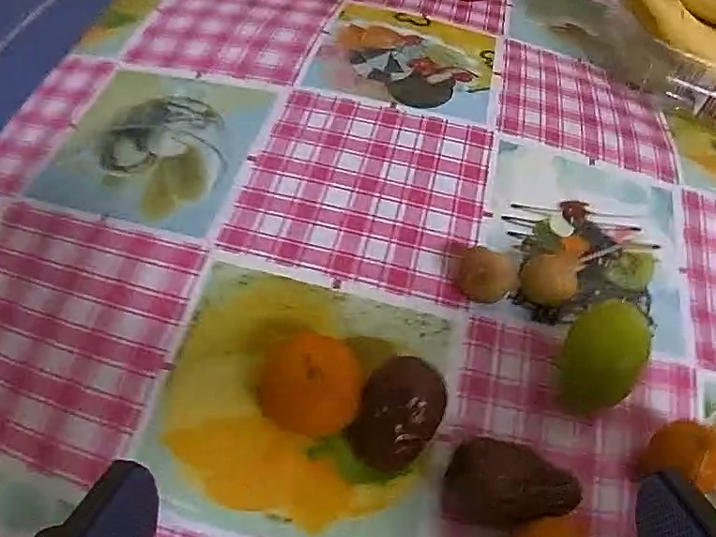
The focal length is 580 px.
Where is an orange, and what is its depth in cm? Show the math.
Pixel: (308, 381)
Endpoints: (296, 434), (323, 333)
Span in pixels = sqrt((323 - 296)^2 + (434 - 333)^2) = 105 px
Real span ≈ 3.9 cm
Distance from the camera = focal length * real span / span in pixels = 580 * 3.9 / 105 = 21.5 cm
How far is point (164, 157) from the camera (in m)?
0.289
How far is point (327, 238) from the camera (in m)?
0.275
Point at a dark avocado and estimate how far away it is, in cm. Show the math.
Pixel: (399, 412)
Endpoints: (370, 470), (424, 360)
Span in pixels = sqrt((424 - 370)^2 + (470 - 360)^2) = 123 px
Real span ≈ 4.6 cm
Distance from the camera = focal length * real span / span in pixels = 580 * 4.6 / 123 = 21.7 cm
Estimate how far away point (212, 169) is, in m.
0.288
